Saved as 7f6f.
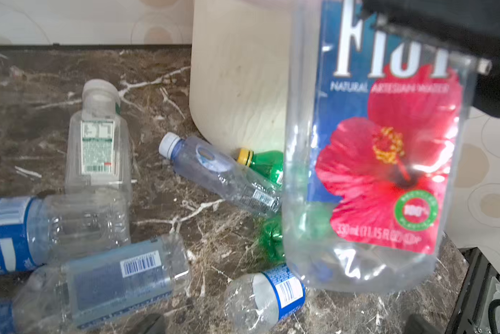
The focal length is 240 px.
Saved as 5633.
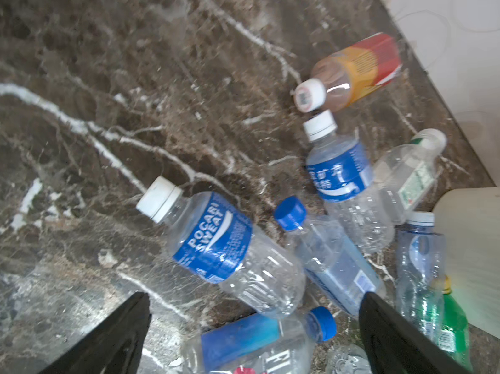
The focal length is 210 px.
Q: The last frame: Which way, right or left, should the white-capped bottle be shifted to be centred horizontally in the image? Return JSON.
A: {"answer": "left"}
